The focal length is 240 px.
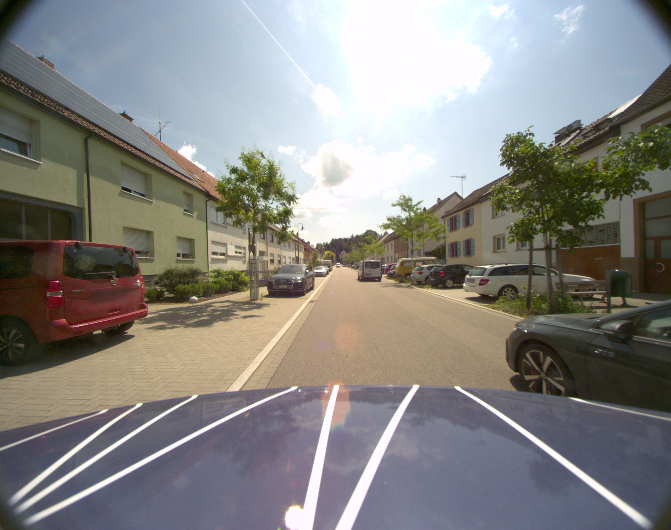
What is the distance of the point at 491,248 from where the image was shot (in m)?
19.9

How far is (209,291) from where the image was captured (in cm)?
1141

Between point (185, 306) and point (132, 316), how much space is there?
5.02 metres

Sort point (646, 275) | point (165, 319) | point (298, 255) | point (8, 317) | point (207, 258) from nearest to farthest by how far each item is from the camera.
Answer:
point (8, 317)
point (165, 319)
point (646, 275)
point (207, 258)
point (298, 255)

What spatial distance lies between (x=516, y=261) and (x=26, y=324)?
872 inches

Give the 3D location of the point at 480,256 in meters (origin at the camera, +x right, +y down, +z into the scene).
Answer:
(13.08, -0.99, 21.44)

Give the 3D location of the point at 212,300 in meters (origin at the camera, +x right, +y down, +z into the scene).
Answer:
(-5.98, 1.58, 11.32)

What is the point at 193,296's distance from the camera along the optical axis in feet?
34.0

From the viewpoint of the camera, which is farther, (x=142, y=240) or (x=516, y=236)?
(x=142, y=240)

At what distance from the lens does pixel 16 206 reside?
286 inches

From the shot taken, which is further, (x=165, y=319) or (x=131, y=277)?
(x=165, y=319)

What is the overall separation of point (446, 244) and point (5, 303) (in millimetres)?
30724

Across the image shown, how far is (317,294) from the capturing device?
13673mm

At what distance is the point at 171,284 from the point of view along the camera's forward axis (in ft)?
35.3

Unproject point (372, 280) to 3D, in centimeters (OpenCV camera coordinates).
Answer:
(317, 113, 2064)

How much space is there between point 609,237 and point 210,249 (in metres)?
23.1

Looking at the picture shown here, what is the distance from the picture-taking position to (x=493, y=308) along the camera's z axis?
8878 mm

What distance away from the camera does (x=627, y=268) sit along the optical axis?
10240mm

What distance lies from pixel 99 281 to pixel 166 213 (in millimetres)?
10916

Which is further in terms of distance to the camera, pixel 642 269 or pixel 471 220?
pixel 471 220

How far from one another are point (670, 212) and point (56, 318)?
19.5 metres

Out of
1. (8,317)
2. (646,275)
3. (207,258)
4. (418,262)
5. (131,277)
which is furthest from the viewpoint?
(418,262)

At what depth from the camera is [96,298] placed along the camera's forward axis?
4100 mm
